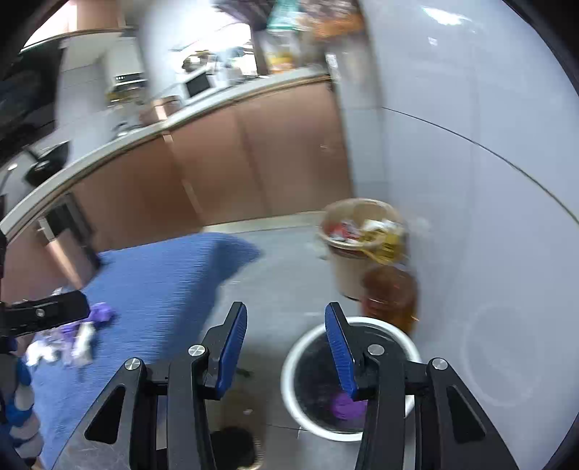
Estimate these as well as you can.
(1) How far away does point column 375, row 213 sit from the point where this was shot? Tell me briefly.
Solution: Looks like 0.738 m.
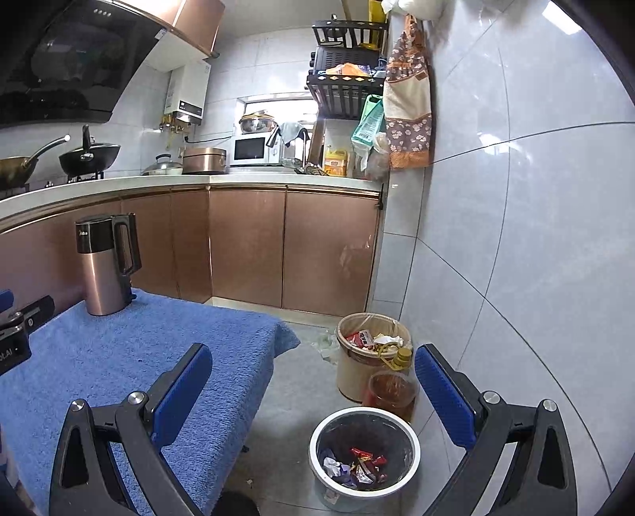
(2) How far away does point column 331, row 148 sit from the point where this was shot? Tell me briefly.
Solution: Looks like 1.516 m.
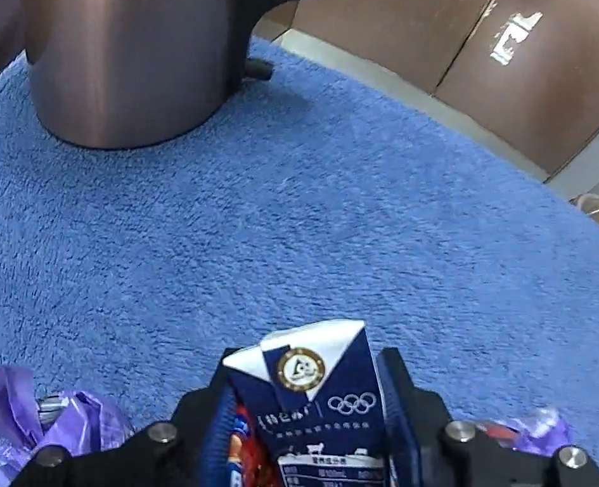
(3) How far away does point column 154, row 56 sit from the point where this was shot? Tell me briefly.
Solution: Looks like 0.177 m.
